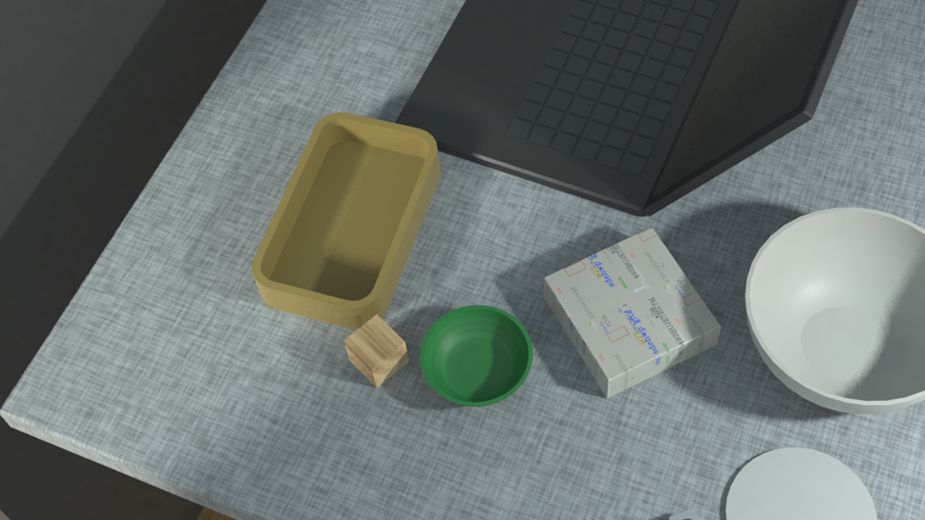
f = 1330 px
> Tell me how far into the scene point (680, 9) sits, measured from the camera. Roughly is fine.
1.11 m
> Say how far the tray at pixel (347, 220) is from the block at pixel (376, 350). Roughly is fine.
0.13 m
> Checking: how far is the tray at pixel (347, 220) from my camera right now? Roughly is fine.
1.03 m
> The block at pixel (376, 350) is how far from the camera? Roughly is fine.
0.94 m
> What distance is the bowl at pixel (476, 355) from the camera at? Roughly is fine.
0.96 m
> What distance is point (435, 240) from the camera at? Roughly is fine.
1.02 m
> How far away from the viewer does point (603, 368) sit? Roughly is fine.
0.92 m
